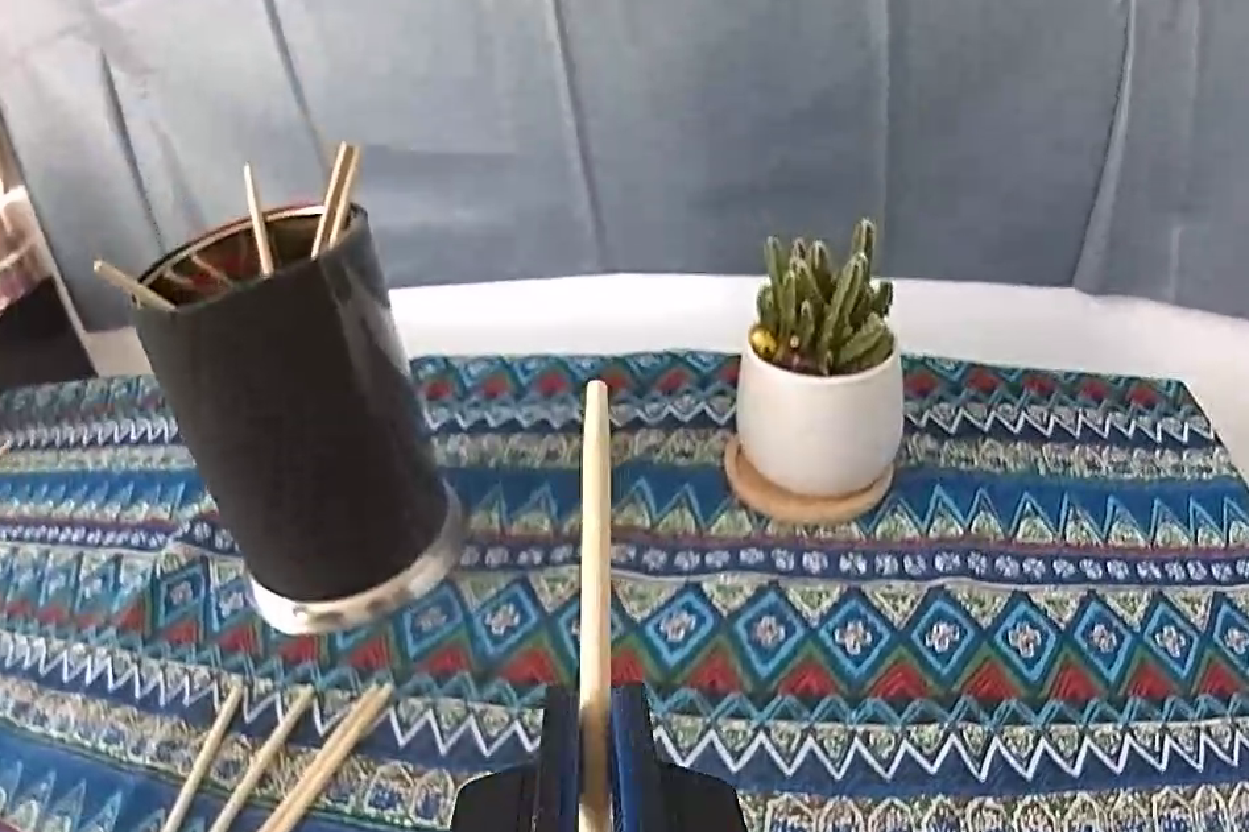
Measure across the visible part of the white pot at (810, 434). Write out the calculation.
Real size: about 7.6 cm
Edge pixels: (737, 422), (902, 425)
Apparent size = sqrt((902 - 737)^2 + (425 - 422)^2) = 165 px
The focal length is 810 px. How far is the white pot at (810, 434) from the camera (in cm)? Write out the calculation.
Distance = focal length * real size / apparent size = 810 * 7.6 / 165 = 37.3 cm
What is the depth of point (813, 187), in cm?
49.0
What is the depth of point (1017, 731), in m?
0.26
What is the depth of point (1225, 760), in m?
0.23
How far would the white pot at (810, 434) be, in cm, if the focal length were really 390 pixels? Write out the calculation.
Distance = focal length * real size / apparent size = 390 * 7.6 / 165 = 18.0 cm
